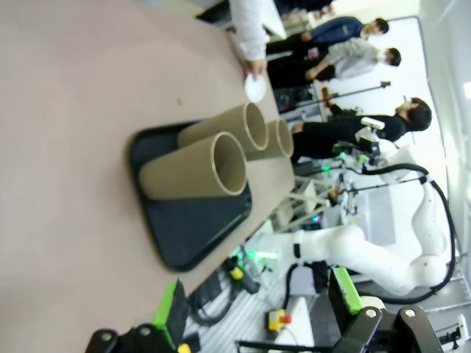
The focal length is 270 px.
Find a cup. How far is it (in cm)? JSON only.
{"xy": [207, 168], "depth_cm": 33.1}
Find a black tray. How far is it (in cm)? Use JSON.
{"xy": [187, 228], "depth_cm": 49.6}
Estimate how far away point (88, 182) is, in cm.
33.9
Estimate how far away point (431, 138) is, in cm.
311.0
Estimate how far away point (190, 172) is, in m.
0.35
